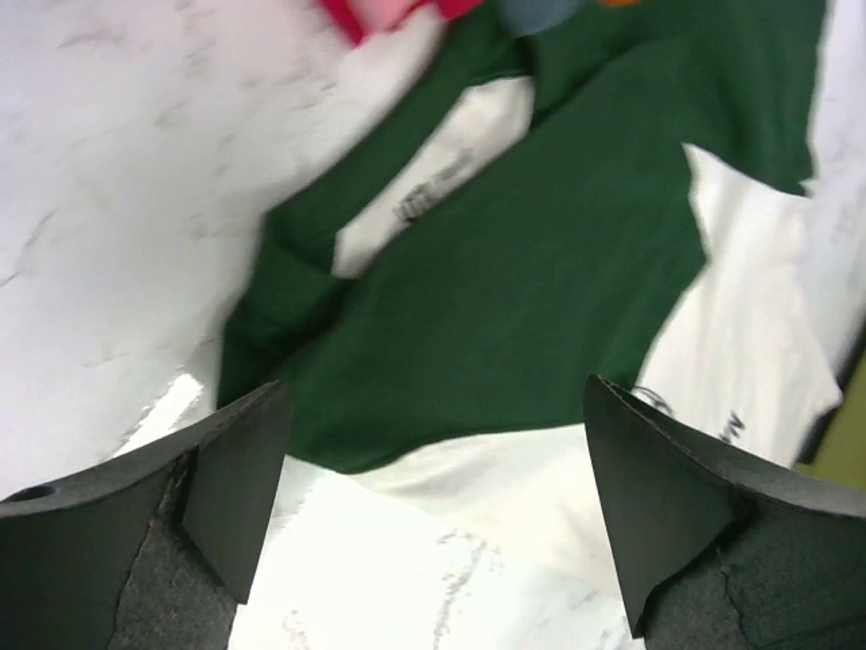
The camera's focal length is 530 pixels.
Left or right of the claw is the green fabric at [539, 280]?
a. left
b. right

b

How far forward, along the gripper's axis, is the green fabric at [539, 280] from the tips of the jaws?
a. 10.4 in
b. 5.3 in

b

